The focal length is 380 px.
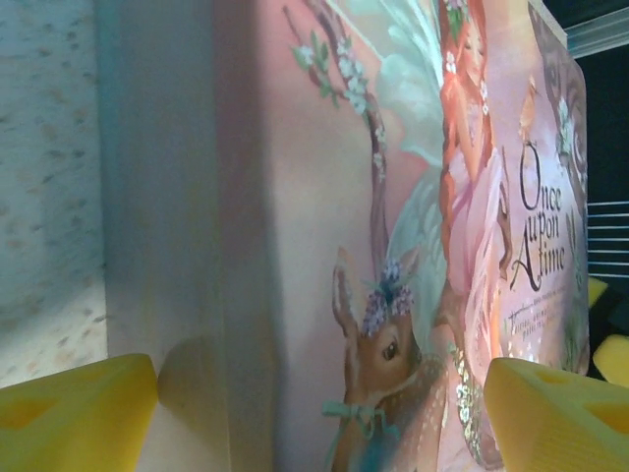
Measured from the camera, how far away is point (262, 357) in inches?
2.56

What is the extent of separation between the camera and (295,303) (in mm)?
65

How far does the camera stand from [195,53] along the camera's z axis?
2.94 inches

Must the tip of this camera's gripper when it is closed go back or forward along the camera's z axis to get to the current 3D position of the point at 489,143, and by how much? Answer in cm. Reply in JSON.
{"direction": "forward", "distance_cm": 2.8}

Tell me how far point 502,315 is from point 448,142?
0.206ft

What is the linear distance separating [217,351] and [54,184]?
0.252 feet

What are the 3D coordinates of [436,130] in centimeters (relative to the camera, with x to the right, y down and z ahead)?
(3.1, -2.7, 9.7)

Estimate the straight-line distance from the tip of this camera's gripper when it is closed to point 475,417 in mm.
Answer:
51

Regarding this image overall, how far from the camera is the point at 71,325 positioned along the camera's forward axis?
112mm

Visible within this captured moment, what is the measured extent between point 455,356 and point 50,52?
14.2 centimetres

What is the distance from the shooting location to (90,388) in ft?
0.236

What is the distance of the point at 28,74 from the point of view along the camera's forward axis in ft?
0.346

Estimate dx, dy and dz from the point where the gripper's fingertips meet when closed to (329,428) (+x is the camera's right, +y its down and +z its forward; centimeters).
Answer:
(0.2, 0.1, -2.4)

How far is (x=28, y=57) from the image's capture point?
106 mm

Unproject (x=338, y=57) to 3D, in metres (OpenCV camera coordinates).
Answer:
(0.005, -0.034, 0.074)

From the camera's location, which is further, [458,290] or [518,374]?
[458,290]

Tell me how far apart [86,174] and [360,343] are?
97 millimetres

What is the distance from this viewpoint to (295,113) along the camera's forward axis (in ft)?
0.221

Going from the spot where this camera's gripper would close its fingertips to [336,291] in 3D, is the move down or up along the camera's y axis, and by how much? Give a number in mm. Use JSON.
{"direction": "up", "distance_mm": 24}

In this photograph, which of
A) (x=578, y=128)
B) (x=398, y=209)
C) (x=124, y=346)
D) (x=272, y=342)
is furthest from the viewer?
(x=578, y=128)

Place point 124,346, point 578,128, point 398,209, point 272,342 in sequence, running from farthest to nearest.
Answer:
point 578,128, point 124,346, point 398,209, point 272,342

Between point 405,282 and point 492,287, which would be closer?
point 405,282

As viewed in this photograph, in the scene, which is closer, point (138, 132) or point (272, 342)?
point (272, 342)

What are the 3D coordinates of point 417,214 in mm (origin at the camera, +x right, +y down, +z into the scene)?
(24, -5, 90)

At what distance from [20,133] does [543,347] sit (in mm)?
197

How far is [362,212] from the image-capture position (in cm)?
7.7

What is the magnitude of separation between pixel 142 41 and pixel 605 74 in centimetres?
71.4
